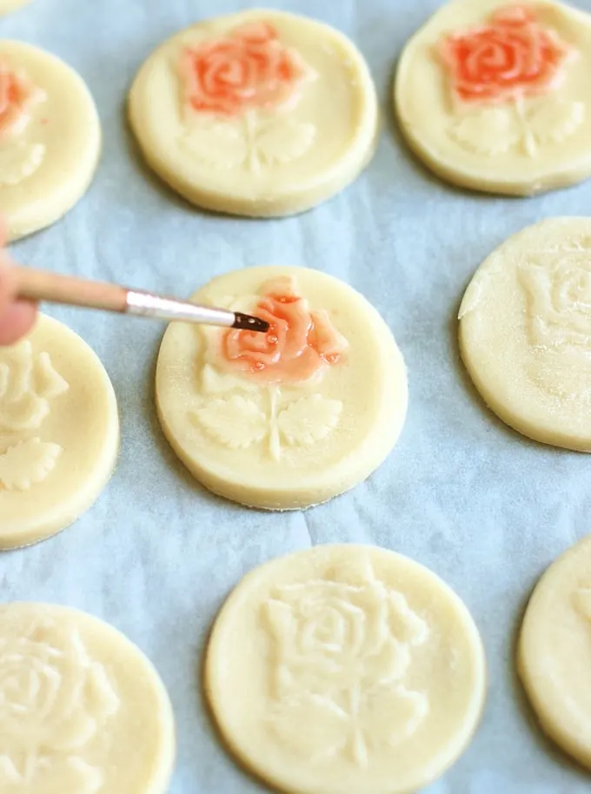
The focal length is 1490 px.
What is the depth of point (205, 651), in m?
0.353
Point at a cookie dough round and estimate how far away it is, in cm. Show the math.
Location: (282, 390)
Endpoints: (162, 423), (401, 357)
Span in the image = √((401 - 162)² + (423 - 357)²) = 248 px
Real span ≈ 6.2 cm
Distance = focal length · real span / span in the image = 1490 · 6.2 / 248 = 37.2 cm
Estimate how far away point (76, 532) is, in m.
0.368
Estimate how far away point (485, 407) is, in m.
0.383
